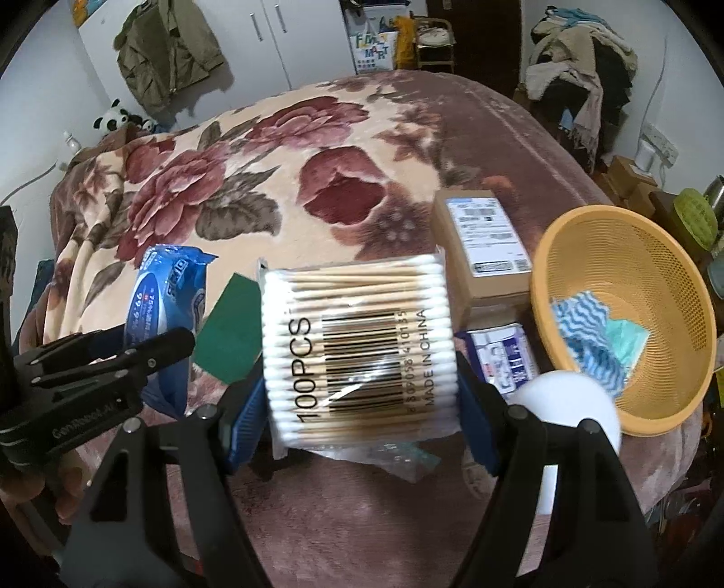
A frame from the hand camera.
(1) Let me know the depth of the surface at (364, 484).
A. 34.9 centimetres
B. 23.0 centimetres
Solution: B
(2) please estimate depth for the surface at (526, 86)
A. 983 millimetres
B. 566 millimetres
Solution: A
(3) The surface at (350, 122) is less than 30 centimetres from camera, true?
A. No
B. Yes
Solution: A
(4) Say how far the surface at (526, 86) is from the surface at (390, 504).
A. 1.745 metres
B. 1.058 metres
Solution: A
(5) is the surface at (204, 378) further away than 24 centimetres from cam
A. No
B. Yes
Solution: B
